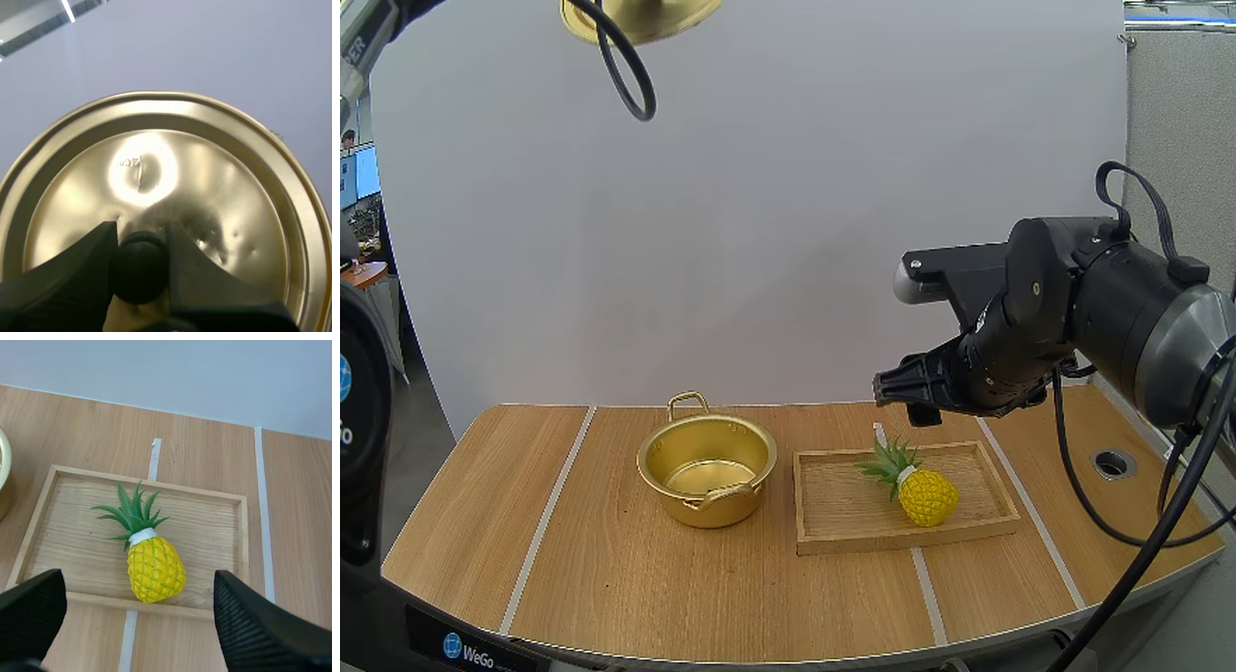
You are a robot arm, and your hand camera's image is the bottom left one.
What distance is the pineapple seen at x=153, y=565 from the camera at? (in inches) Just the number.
10.4
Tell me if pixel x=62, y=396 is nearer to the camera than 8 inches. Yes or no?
No.
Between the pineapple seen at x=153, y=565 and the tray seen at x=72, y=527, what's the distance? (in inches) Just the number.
5.0
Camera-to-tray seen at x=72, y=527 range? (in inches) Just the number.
13.1
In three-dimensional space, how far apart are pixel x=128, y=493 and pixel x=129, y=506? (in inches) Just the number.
2.6
